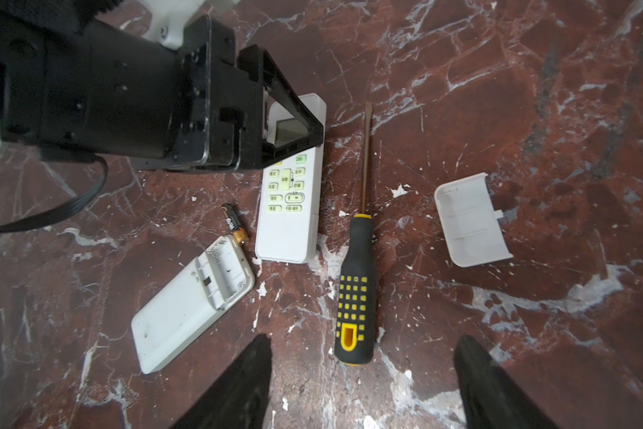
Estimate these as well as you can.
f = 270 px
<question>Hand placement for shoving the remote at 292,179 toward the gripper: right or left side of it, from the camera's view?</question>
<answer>left</answer>
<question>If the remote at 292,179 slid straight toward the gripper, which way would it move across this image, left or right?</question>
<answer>right</answer>
